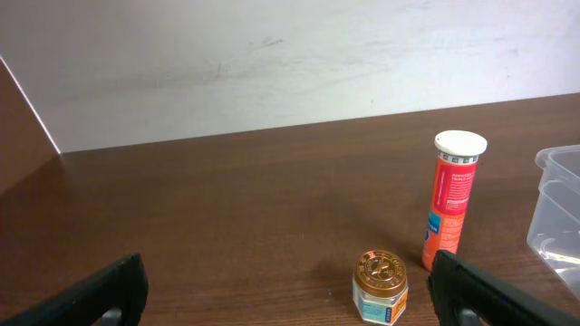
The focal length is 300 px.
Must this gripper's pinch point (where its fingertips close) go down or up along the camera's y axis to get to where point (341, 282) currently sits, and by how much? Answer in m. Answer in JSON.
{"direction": "down", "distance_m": 0.081}

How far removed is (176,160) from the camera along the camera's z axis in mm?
564

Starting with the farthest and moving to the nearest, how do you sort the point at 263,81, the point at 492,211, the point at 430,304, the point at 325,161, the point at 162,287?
the point at 263,81
the point at 325,161
the point at 492,211
the point at 162,287
the point at 430,304

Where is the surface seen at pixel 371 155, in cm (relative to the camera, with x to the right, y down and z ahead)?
(13.1, -1.4, 48.6)

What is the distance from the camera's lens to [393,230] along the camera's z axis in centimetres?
33.3

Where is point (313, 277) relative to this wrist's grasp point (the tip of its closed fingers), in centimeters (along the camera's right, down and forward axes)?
(2.2, 7.9, 19.7)

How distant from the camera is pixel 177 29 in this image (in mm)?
551

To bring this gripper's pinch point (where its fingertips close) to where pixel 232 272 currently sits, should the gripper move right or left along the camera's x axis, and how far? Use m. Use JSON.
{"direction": "left", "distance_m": 0.062}

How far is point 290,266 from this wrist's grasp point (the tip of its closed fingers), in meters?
0.23

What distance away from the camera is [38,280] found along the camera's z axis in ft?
1.11

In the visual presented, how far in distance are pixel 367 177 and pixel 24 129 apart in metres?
0.70

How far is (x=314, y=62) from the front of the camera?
577 mm

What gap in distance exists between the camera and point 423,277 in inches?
10.85

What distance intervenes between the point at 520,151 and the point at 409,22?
0.29m

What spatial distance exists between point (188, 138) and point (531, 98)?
73.1 centimetres

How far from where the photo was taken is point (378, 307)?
223mm

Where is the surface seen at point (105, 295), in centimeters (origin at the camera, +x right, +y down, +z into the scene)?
(-4.8, 3.4, 7.5)

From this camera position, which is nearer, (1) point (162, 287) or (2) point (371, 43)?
(1) point (162, 287)

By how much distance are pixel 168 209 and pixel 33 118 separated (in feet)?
1.53

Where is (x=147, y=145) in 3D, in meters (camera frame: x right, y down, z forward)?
(-0.319, -0.041, 0.649)

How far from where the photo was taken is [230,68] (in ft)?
1.92

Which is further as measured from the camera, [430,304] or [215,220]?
[215,220]

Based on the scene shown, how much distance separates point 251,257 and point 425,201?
0.23 metres

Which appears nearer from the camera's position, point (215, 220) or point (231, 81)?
point (215, 220)

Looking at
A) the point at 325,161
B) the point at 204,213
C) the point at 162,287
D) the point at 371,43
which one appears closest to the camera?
the point at 162,287

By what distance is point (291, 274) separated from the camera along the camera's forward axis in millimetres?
299

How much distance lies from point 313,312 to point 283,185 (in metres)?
0.21
